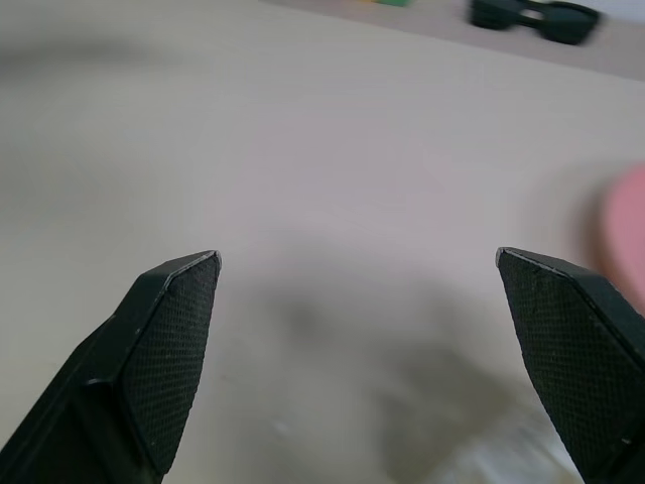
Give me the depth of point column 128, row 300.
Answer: The depth is 68 millimetres.
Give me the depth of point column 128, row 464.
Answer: The depth is 61 millimetres.
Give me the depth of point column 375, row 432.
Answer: The depth is 138 millimetres.
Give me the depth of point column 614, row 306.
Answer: The depth is 66 millimetres.
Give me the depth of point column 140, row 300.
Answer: The depth is 68 millimetres.
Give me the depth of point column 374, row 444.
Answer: The depth is 135 millimetres.
